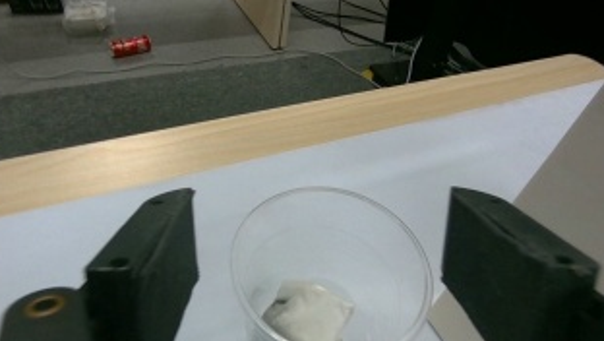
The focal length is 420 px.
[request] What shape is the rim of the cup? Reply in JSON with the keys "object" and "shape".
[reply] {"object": "cup rim", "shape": "round"}
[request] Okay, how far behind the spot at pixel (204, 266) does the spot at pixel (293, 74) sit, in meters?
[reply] 1.353 m
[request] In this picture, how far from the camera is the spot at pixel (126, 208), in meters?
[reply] 0.262 m
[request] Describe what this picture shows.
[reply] A clear plastic cup with a whitish packet inside sits on a white surface between two dark gripper fingers, with a wood-coloured edge and a floor with cables beyond.
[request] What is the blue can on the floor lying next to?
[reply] The can on the floor is red, not blue, and it lies near a thin cable.
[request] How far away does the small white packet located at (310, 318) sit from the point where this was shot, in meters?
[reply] 0.187 m
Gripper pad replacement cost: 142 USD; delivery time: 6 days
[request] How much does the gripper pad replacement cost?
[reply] The gripper pad replacement costs 142 USD.
